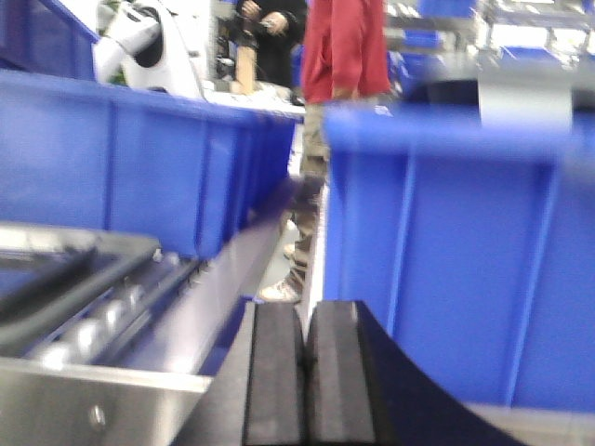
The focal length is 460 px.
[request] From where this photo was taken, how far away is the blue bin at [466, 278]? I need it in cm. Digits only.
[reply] 24.4
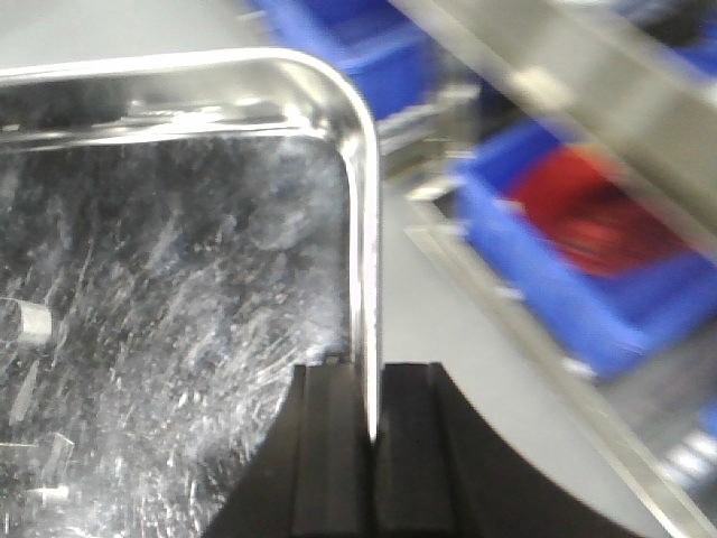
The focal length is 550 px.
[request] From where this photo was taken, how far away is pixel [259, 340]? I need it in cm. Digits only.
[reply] 14.9
